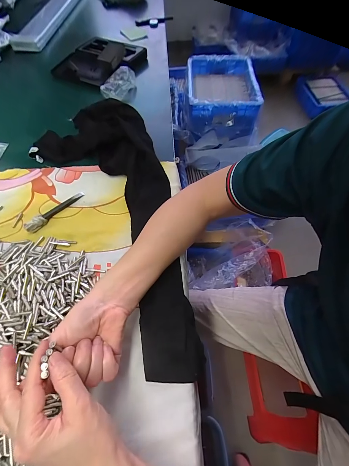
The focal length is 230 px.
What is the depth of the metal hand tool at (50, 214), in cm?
39.6
